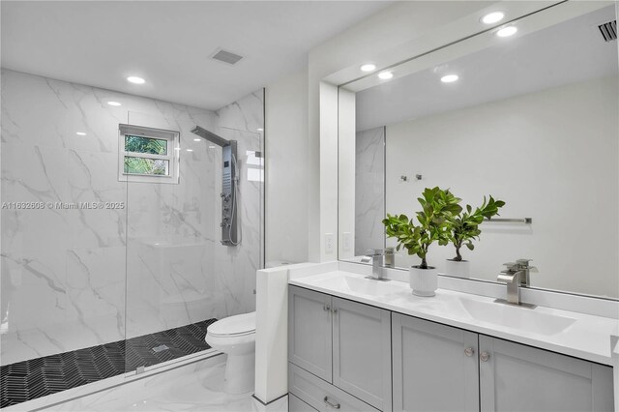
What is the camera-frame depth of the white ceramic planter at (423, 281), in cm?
163.1
